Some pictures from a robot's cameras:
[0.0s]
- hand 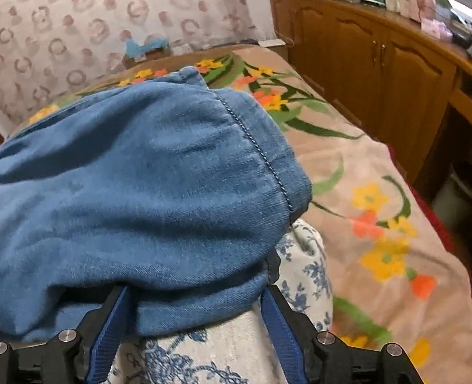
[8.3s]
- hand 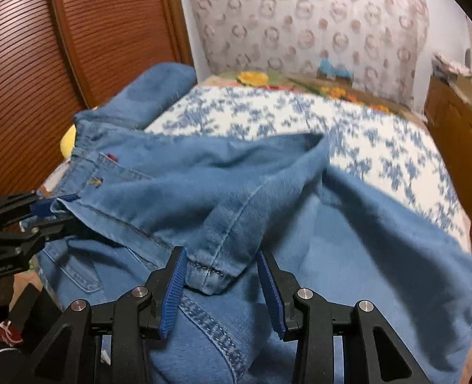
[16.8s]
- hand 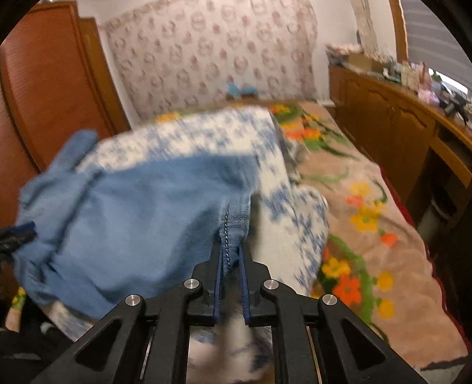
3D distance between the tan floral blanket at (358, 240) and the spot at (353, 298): 146 millimetres
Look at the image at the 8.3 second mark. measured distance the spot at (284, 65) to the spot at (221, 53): 654 millimetres
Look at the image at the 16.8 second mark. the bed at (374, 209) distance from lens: 427 millimetres
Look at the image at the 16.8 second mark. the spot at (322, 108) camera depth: 1103 millimetres
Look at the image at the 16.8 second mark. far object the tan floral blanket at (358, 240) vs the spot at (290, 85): the spot at (290, 85)
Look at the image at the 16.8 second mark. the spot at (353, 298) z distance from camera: 302 millimetres
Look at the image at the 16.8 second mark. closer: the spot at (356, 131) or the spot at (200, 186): the spot at (200, 186)
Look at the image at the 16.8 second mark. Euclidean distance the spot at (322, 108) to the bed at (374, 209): 936 millimetres
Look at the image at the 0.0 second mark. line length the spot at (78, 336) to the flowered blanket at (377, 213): 475 millimetres
